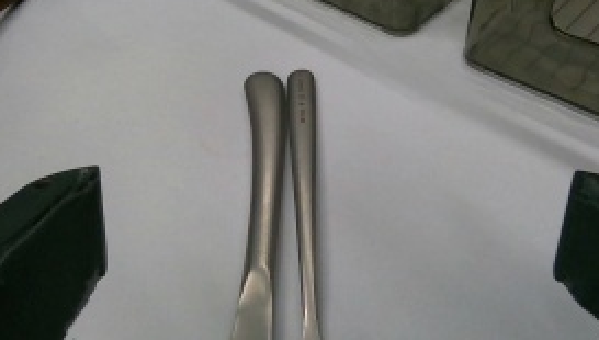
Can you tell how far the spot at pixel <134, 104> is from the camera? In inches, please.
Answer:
The spot at pixel <134, 104> sits about 9in away.
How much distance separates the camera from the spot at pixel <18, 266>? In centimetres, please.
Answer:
The camera is 6cm from the spot at pixel <18, 266>.
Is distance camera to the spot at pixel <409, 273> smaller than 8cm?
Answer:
no
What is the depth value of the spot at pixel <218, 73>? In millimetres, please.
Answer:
It's 238mm away.
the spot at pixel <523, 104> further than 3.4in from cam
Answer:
yes
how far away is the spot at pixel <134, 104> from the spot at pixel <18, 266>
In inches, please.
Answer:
approx 7in
